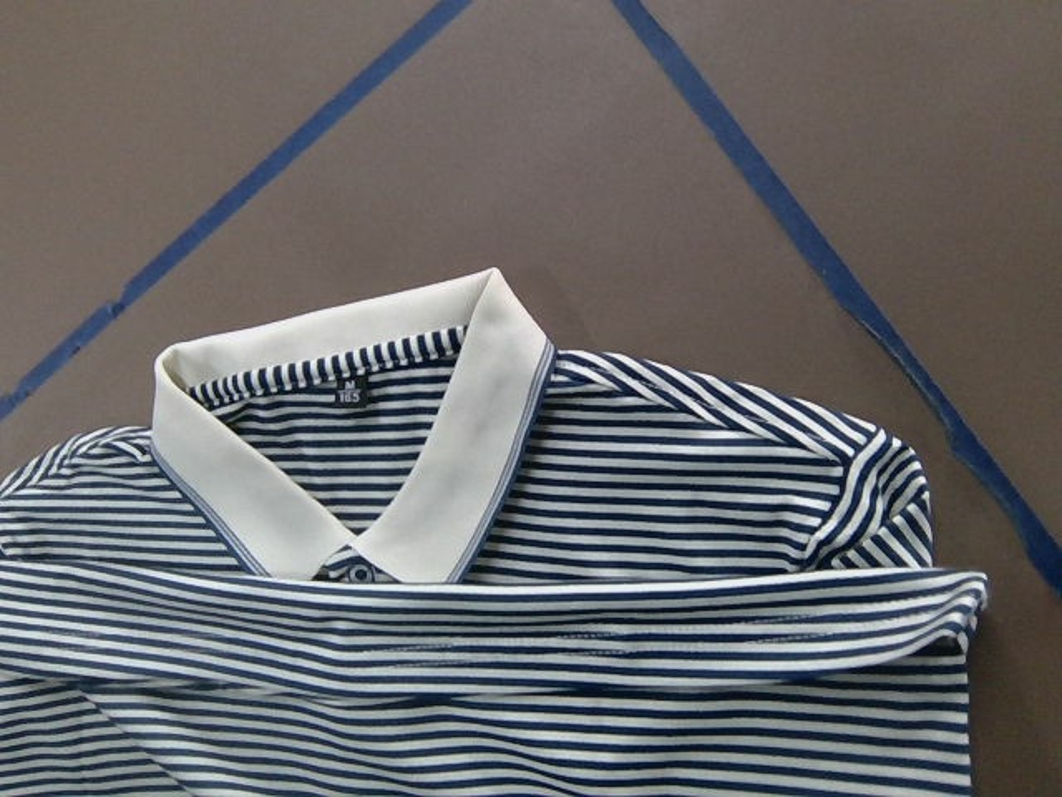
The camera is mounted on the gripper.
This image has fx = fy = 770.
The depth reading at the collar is 311 mm.
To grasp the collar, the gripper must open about 116 mm.
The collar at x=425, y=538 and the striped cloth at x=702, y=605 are 112 mm apart.
